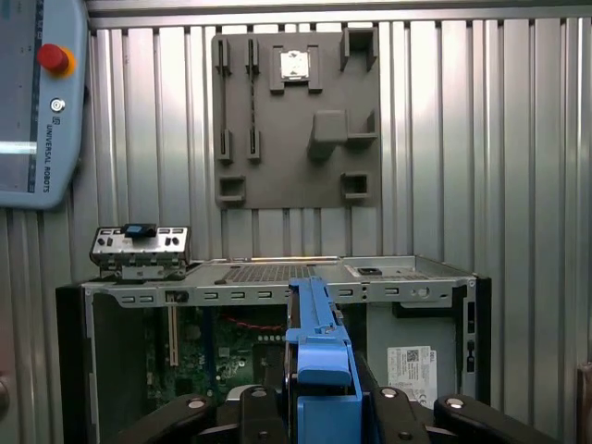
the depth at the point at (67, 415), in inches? Approximately 11.9 inches.
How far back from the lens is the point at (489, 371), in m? Approximately 0.306 metres.
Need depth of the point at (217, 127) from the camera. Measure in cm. Approximately 44.6 centimetres.
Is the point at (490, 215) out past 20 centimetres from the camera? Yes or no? Yes.
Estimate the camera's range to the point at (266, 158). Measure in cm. Approximately 45.9 centimetres.
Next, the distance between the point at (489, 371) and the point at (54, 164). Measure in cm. Approximately 50.8 centimetres.
